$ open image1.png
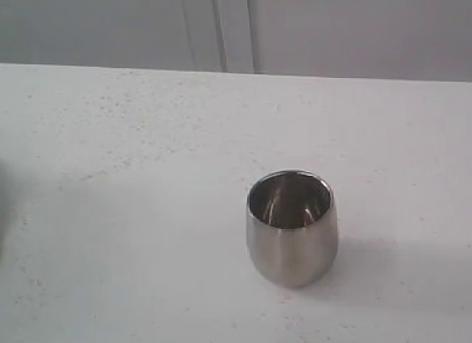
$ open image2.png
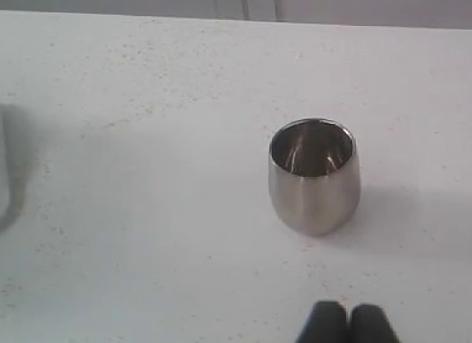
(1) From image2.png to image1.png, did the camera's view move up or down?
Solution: Up.
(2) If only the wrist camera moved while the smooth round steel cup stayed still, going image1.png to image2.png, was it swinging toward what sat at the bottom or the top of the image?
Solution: The bottom.
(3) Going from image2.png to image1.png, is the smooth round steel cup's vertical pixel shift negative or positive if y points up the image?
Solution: Negative.
